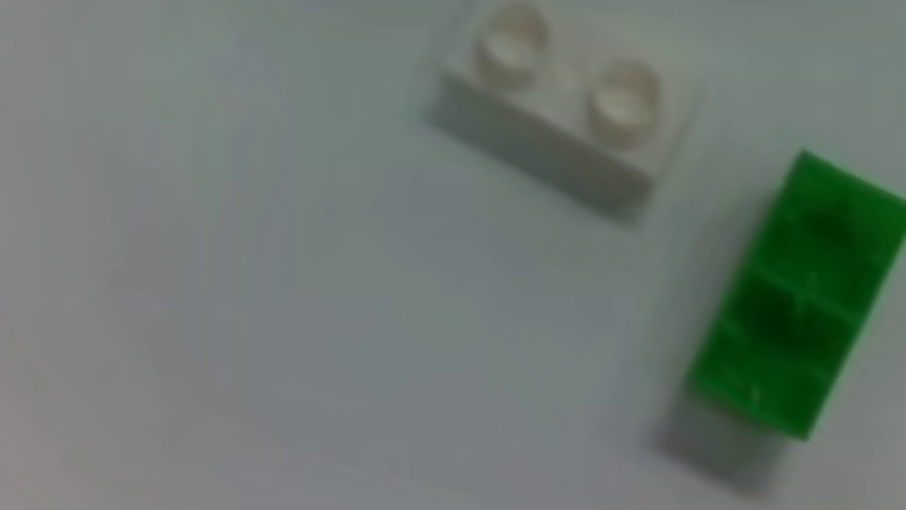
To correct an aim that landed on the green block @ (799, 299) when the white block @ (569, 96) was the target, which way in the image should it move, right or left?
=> Left
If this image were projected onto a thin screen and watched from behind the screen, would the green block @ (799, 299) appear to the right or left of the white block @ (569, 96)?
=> Left
